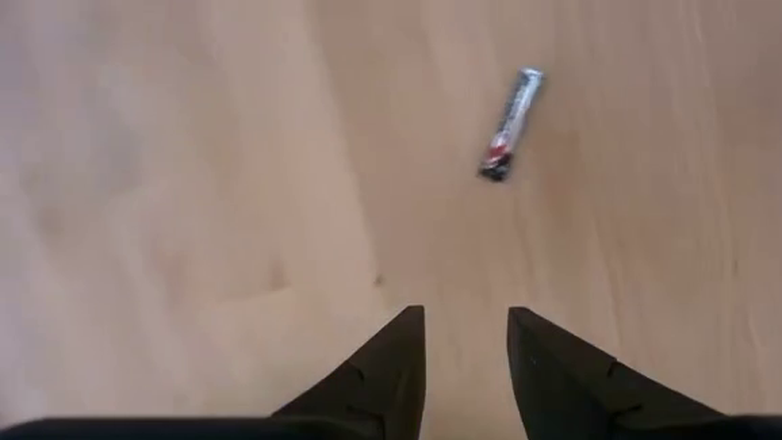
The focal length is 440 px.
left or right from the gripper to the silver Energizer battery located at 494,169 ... right
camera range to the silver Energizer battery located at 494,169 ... 17.8 centimeters
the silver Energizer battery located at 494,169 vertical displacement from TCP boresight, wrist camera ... 2.5 centimeters up
